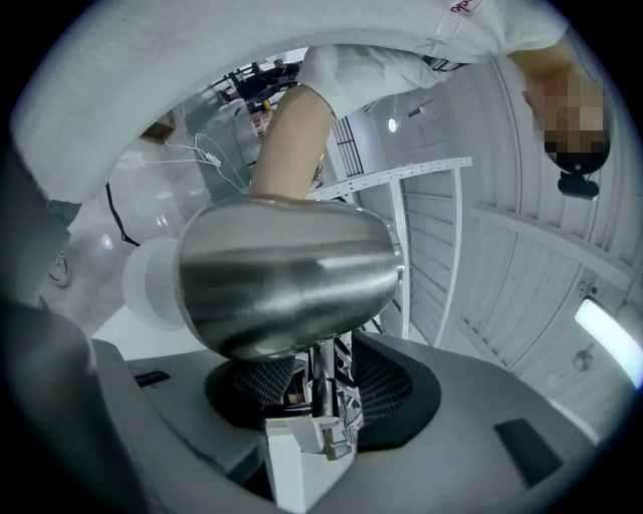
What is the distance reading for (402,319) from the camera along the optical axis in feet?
3.238

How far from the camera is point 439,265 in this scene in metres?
1.005

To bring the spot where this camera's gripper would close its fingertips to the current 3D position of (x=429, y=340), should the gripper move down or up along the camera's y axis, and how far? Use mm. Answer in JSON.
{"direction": "down", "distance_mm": 920}

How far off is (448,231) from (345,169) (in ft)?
20.180

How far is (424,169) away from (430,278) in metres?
0.985

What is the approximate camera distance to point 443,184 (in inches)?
28.26

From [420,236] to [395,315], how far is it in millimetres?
706

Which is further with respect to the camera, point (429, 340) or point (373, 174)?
point (429, 340)

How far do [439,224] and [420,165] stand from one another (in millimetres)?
523

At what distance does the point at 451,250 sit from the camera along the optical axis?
2.720ft

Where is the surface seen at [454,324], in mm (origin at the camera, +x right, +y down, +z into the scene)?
(2397, 1238, 2067)

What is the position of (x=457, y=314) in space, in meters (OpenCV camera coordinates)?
(2.321, 1.001, 1.971)

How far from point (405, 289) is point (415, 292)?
0.884 metres

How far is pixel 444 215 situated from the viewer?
2.640ft

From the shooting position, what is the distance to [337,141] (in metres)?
5.338

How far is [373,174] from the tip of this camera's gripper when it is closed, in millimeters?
643

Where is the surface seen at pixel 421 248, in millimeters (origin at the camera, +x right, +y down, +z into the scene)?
(879, -69, 1191)

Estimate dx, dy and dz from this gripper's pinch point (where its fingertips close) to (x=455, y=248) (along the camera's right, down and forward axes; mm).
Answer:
(867, -103, 678)

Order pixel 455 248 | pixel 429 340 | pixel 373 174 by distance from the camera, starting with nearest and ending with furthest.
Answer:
pixel 373 174 → pixel 455 248 → pixel 429 340

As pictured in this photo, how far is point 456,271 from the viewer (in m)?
0.863

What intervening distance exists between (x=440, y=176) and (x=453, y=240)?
0.411m

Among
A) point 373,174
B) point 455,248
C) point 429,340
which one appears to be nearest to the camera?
point 373,174

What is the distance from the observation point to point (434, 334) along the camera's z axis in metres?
1.265

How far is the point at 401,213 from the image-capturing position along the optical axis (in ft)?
2.160
